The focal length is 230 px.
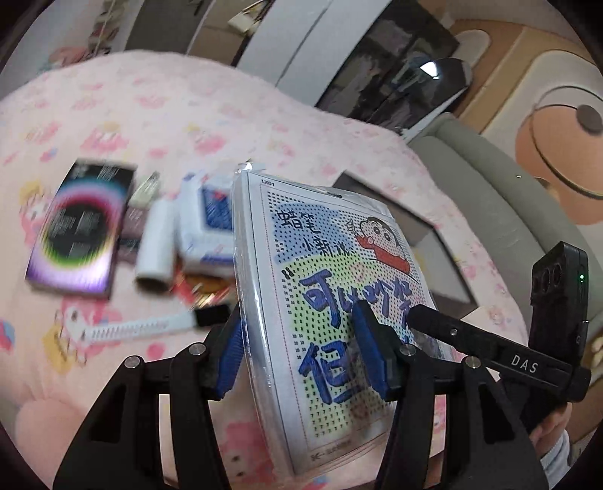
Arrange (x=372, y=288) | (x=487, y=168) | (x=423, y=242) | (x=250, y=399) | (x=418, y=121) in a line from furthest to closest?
(x=418, y=121)
(x=487, y=168)
(x=423, y=242)
(x=250, y=399)
(x=372, y=288)

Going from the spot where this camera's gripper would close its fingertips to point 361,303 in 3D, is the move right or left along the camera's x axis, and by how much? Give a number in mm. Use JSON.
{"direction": "right", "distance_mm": 31}

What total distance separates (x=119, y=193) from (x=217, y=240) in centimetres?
13.8

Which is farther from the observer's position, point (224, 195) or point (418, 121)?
point (418, 121)

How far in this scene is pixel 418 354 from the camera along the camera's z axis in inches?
2.67

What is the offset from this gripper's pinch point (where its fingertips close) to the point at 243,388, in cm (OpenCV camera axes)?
(-5.1, 9.5, 4.9)

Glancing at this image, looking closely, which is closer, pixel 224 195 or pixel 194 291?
pixel 194 291

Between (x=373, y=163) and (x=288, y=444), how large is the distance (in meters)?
0.960

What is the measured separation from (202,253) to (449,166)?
4.417ft

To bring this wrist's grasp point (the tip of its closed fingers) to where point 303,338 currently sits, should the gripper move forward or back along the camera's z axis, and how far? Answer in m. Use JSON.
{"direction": "back", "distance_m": 0.033}

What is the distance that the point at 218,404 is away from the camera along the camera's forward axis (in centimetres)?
15.7

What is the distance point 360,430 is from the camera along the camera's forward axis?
0.282 ft

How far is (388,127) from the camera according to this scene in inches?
77.87

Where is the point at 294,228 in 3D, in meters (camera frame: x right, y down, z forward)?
(-0.003, -0.009, 0.131)

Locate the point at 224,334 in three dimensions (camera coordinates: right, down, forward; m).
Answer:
(-0.029, 0.035, 0.082)

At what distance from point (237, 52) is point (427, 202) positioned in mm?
1888

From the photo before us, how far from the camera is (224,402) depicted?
16.1 cm

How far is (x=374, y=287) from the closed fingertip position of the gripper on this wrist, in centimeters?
5.1

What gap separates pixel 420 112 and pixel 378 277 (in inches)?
99.97

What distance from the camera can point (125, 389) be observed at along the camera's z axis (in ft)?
0.154

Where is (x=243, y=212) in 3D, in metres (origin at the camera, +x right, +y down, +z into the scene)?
(-0.030, -0.017, 0.119)

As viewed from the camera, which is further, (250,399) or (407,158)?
(407,158)

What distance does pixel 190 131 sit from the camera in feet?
1.244

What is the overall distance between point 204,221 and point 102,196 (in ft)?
0.436

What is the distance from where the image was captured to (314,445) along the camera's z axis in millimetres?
73

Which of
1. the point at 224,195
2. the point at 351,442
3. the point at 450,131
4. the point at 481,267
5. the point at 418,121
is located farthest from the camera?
the point at 418,121

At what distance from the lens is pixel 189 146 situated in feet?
1.161
